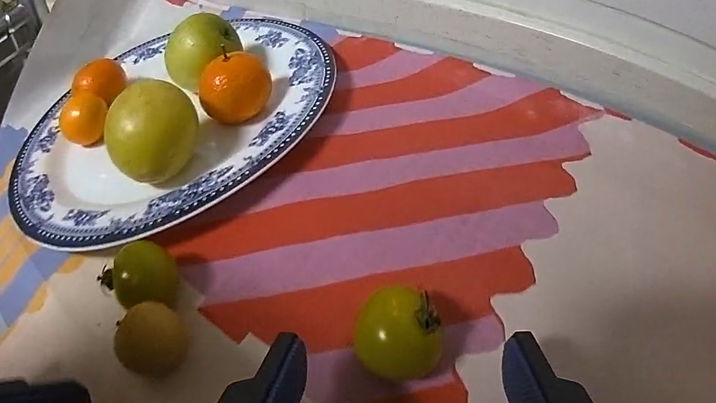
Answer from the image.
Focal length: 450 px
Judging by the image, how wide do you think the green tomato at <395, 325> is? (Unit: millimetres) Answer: Approximately 26 millimetres.
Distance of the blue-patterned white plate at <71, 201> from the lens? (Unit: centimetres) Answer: Approximately 18.9 centimetres.
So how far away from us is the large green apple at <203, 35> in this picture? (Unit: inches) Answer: Approximately 8.7 inches.
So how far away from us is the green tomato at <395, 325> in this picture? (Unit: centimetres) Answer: Approximately 12.5 centimetres.
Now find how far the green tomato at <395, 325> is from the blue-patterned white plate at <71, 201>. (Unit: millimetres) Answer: Approximately 191 millimetres.
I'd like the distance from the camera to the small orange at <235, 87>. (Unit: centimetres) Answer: Approximately 20.8 centimetres.
